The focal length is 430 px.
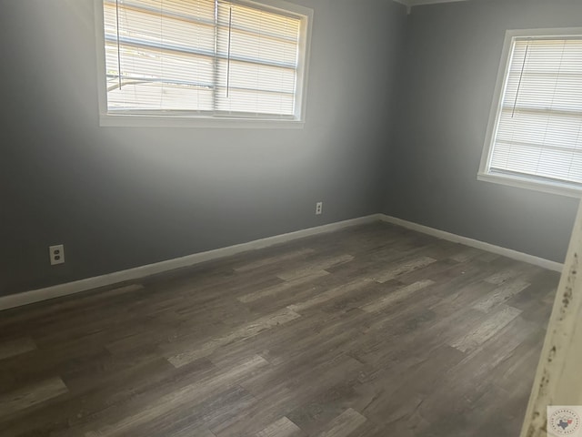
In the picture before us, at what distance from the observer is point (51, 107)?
8.51ft

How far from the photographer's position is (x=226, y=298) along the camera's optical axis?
300 cm

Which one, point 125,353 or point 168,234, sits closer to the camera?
point 125,353

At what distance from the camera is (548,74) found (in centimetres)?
390

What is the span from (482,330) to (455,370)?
23.1 inches

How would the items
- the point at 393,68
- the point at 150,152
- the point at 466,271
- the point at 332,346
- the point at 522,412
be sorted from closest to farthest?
the point at 522,412 < the point at 332,346 < the point at 150,152 < the point at 466,271 < the point at 393,68

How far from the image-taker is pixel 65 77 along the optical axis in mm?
2607

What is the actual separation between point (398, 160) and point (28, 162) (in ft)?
12.4

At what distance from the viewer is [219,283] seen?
3.22m

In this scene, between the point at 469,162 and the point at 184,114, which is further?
the point at 469,162

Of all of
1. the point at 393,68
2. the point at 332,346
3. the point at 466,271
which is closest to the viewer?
the point at 332,346

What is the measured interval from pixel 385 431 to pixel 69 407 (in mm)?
1396

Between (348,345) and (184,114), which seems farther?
(184,114)

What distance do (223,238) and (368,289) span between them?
1.31 metres

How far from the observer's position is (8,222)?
2568 mm

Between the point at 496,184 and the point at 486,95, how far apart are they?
2.90ft

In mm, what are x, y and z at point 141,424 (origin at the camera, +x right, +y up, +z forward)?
(-637, -877, 1836)

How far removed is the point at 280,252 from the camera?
3947mm

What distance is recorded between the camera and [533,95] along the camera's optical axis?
158 inches

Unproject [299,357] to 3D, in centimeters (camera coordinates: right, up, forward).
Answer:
(5, -77, 239)

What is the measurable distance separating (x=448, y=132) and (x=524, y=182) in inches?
36.3

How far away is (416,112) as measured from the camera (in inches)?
190

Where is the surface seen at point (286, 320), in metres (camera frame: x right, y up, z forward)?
(-0.03, -0.66, 2.76)
